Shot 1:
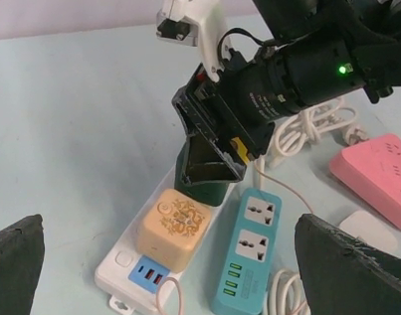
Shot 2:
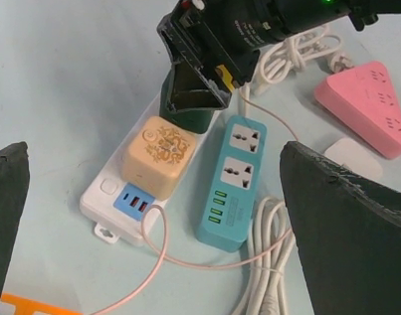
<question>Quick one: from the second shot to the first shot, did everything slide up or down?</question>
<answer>Down</answer>
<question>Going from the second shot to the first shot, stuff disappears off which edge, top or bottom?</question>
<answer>Bottom</answer>
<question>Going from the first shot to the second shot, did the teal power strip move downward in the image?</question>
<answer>No</answer>
